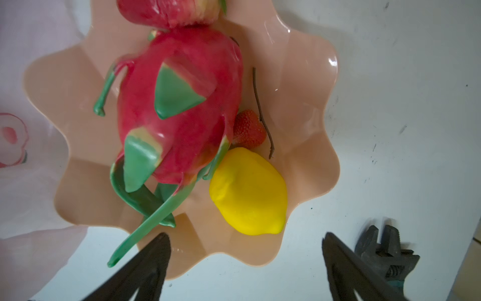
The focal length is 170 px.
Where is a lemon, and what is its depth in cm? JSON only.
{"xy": [246, 190], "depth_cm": 15.5}
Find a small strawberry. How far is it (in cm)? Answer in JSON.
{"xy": [246, 128], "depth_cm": 16.8}
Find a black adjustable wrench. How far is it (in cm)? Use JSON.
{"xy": [382, 250], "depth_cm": 24.0}
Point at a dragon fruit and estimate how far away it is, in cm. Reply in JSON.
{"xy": [181, 109], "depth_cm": 10.4}
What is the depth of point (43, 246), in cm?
20.4
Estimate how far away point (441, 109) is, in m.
0.234
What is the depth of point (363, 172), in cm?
23.2
